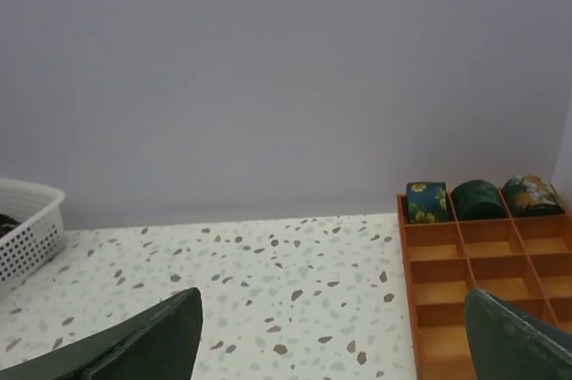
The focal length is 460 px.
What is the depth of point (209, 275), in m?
0.759
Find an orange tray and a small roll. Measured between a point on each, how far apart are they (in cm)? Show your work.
Orange tray: pixel (537, 262), depth ≈ 65.1 cm
Small roll: pixel (426, 197), depth ≈ 71.4 cm
Gap across the image ≈ 17.8 cm
Depth gap = 71.4 - 65.1 = 6.3 cm
Distance = √(gap across the image² + depth gap²) = √(17.8² + 6.3²) = 18.9 cm
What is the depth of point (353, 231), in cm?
80.6
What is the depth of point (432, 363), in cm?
53.1
